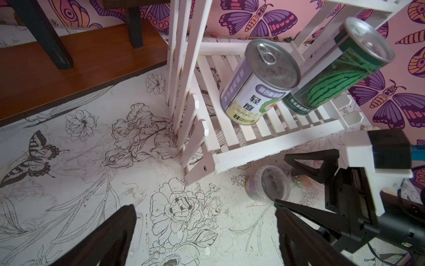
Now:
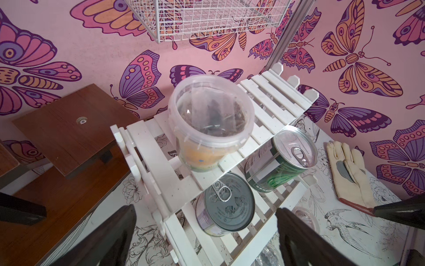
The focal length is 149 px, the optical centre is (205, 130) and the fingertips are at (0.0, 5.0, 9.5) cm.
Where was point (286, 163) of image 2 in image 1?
[354, 48]
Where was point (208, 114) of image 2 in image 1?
out of view
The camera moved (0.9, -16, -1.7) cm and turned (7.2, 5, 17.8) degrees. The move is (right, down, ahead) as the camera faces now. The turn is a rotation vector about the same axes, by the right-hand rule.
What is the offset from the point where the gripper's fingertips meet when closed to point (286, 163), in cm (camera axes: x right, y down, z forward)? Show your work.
In image 1: (354, 48)
Lens distortion: small
Without the rotation = (354, 48) rotated by (-7.2, -5, -17.8) degrees = (297, 42)
Disparity in y = 42 - 163 = -121 px
Pixels from centre = 42 - 130 = -88 px
Depth = (focal length * move down - pixels from centre * move ahead) / disparity = (149 * (-16) - (-88) * (-1.7)) / (-121) = (-2384 - 149.6) / (-121) = -2533.6 / (-121) = 20.9 cm
Right of the camera ~ 11.3 cm
Down from the camera ~ 4.4 cm
From the fingertips = (right, down, depth) - fingertips = (11.3, 4.4, 20.9) - (0.0, 5.0, 9.5) = (11.3, -0.6, 11.4) cm
Between the fingers? no
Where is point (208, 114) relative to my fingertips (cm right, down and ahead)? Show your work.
In image 1: out of view, so can't triangulate
Estimated depth ~ 11.7 cm
Right of the camera = (x - centre x) * depth / focal length = (208 - 205) * 11.7 / 149 = 0.2 cm
Down from the camera = (y - centre y) * depth / focal length = (114 - 130) * 11.7 / 149 = -1.3 cm
From the fingertips = (right, down, depth) - fingertips = (0.2, -1.3, 11.7) - (0.0, 5.0, 9.5) = (0.2, -6.3, 2.2) cm
Between the fingers? no
